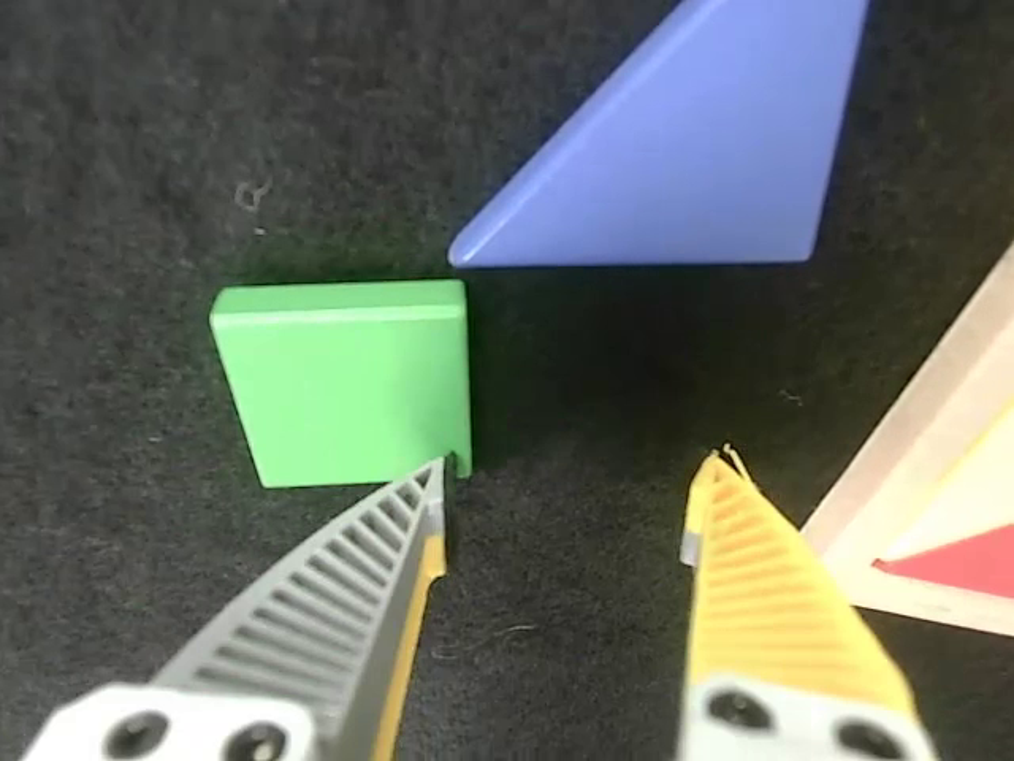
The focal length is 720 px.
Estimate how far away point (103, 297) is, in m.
0.11
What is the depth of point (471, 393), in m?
0.12
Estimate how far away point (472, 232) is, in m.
0.10
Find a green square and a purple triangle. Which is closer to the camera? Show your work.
Green square: at (341, 382), depth ≈ 10.8 cm
Purple triangle: at (699, 141), depth ≈ 8.7 cm
Compare the depths: 8.7 < 10.8
Closer: purple triangle
